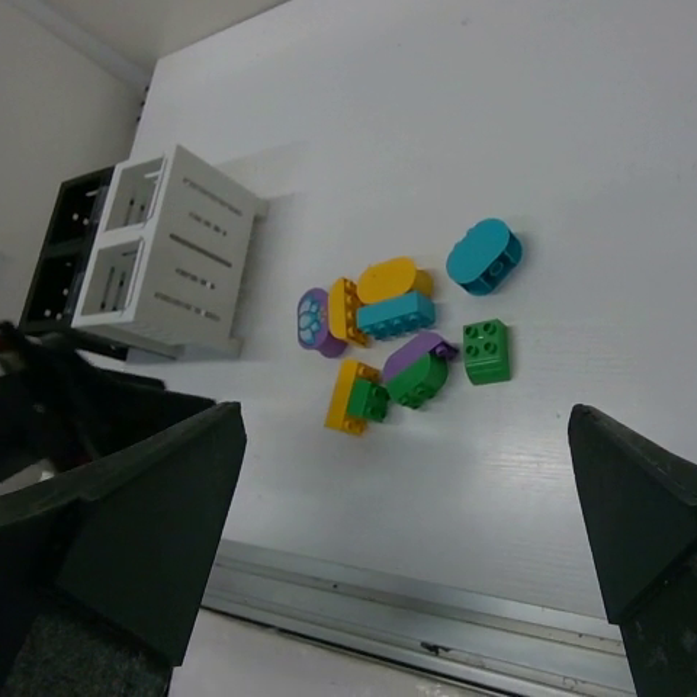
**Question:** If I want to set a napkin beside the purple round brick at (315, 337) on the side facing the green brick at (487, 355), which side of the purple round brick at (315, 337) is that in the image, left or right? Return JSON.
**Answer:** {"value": "right"}

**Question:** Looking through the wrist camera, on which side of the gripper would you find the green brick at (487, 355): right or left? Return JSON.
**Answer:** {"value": "right"}

